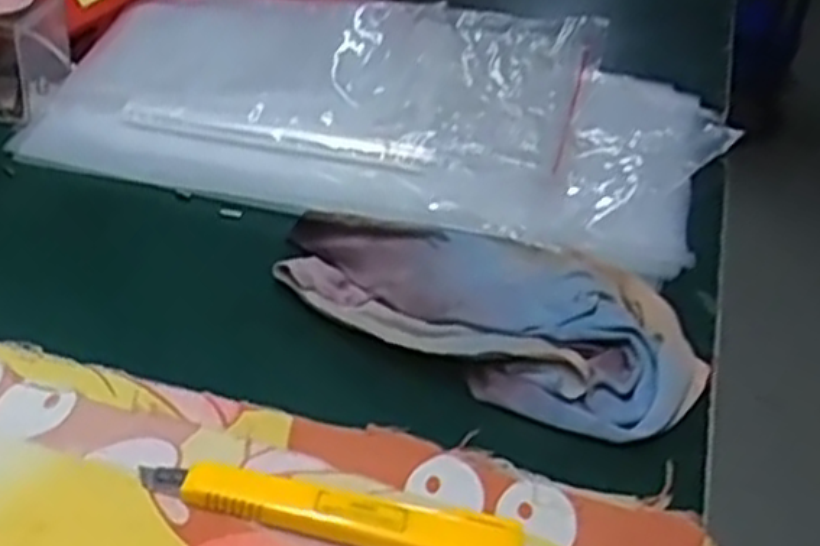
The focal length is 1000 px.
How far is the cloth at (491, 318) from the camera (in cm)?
42.1
